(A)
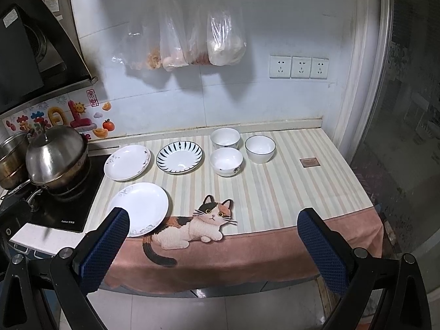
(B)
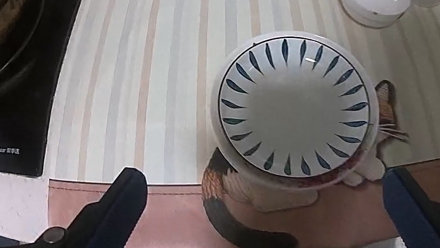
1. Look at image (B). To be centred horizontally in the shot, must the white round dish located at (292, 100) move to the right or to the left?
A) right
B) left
B
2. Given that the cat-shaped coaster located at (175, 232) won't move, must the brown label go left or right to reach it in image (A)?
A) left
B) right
A
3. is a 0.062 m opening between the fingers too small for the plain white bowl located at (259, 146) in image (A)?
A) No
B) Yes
B
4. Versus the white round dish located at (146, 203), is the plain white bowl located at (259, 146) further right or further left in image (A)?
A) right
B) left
A
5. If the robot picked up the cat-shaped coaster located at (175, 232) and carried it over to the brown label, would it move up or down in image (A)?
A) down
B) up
B
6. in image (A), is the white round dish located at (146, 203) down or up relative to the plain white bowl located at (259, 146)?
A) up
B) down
B
